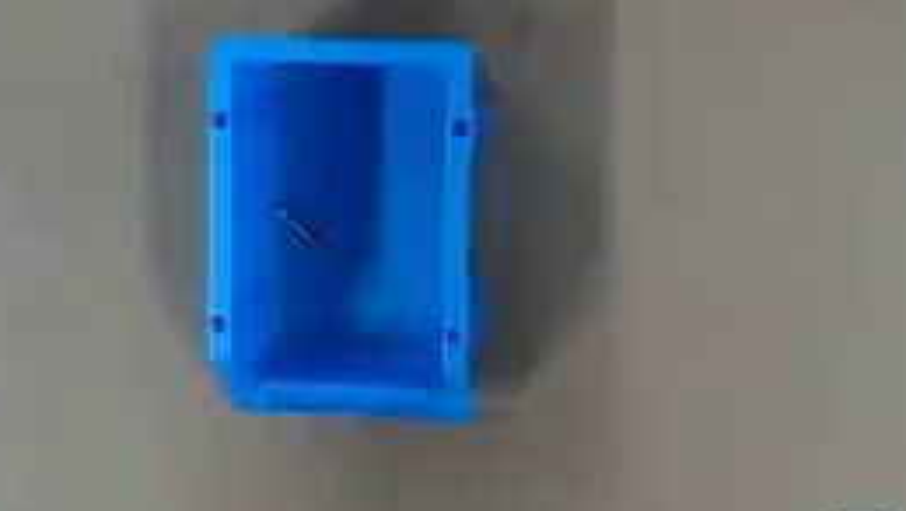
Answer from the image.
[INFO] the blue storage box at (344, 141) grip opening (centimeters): 11.1
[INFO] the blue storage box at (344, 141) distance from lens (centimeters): 64.5
